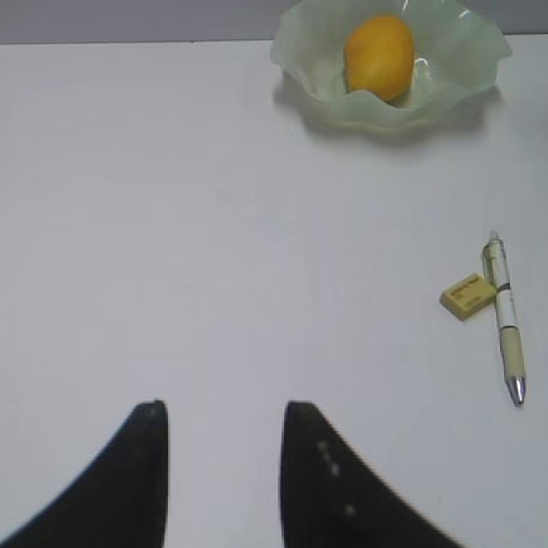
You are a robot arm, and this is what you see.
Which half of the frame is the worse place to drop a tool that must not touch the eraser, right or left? right
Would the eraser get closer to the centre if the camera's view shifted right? yes
